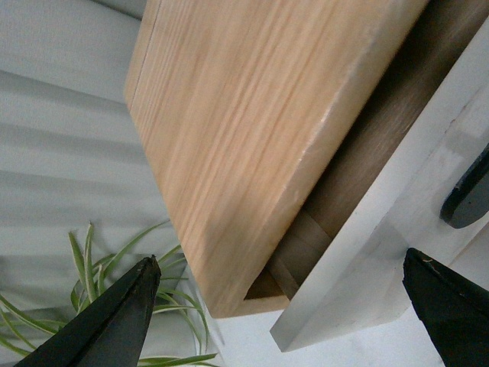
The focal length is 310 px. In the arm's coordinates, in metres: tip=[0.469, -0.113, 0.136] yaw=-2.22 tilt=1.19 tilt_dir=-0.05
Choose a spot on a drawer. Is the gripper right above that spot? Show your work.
Drawer: pixel (367, 253)
Spot straight below the gripper: (271, 251)
Offset right in the image ≈ 0.027 m
Offset up in the image ≈ -0.002 m
Image right, in the arm's axes = (cos(yaw), sin(yaw)) = (cos(-2.22), sin(-2.22)) = (-0.605, -0.797)
Image up, in the arm's axes = (-sin(yaw), cos(yaw)) = (0.797, -0.605)
Move = offset right × image right + offset up × image up = 0.027 × (-0.605, -0.797) + (-0.002) × (0.797, -0.605) = (-0.018, -0.020) m
Goal = tip + move = (0.469, -0.113) + (-0.018, -0.020) = (0.451, -0.133) m
Length of the move = √((-0.018)² + (-0.020)²) = 0.027 m
Lined up (within 0.02 m)? 0.027 ≥ 0.02, so no
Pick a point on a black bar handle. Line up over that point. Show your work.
Black bar handle: pixel (467, 195)
Spot straight below the gripper: (271, 251)
Offset right in the image ≈ 0.047 m
Offset up in the image ≈ 0.016 m
Image right, in the arm's axes = (cos(yaw), sin(yaw)) = (cos(-2.22), sin(-2.22)) = (-0.605, -0.797)
Image up, in the arm's axes = (-sin(yaw), cos(yaw)) = (0.797, -0.605)
Move = offset right × image right + offset up × image up = 0.047 × (-0.605, -0.797) + 0.016 × (0.797, -0.605) = (-0.016, -0.047) m
Goal = tip + move = (0.469, -0.113) + (-0.016, -0.047) = (0.453, -0.160) m
Length of the move = √((-0.016)² + (-0.047)²) = 0.050 m
Lined up before the move (within 0.02 m)? 0.050 ≥ 0.02, so no
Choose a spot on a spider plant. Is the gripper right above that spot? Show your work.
Spider plant: pixel (100, 267)
Spot straight below the gripper: (271, 251)
Offset right in the image ≈ -0.434 m
Offset up in the image ≈ 0.024 m (measured parallel to the ground, though from here the point appears below the landing spot)
Image right, in the arm's axes = (cos(yaw), sin(yaw)) = (cos(-2.22), sin(-2.22)) = (-0.605, -0.797)
Image up, in the arm's axes = (-sin(yaw), cos(yaw)) = (0.797, -0.605)
Move = offset right × image right + offset up × image up = -0.434 × (-0.605, -0.797) + 0.024 × (0.797, -0.605) = (0.282, 0.331) m
Goal = tip + move = (0.469, -0.113) + (0.282, 0.331) = (0.751, 0.218) m
Length of the move = √(0.282² + 0.331²) = 0.435 m
Lined up (within 0.02 m)? 0.435 ≥ 0.02, so no
